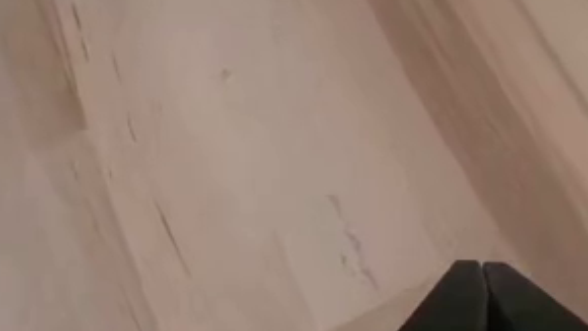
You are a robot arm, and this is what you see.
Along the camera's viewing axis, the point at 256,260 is 223 mm out.
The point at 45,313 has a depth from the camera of 233 mm.
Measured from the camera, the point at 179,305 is 224 mm away.
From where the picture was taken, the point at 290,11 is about 252 mm away.
